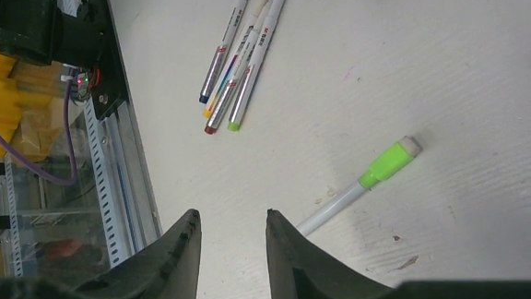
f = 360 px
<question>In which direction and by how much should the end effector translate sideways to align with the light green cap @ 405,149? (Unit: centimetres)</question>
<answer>The horizontal offset in the image from the tool tip to the light green cap @ 405,149 is 10 centimetres to the right.</answer>
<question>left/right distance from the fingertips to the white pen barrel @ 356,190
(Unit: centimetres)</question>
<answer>The horizontal offset in the image from the tool tip to the white pen barrel @ 356,190 is 8 centimetres to the right.</answer>
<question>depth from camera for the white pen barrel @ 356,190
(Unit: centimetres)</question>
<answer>From the viewpoint of this photo, the white pen barrel @ 356,190 is 24 centimetres away.</answer>
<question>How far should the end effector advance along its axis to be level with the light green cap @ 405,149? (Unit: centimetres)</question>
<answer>Counting only the direction the gripper points, the light green cap @ 405,149 is ahead of the jaw tips by 7 centimetres.</answer>
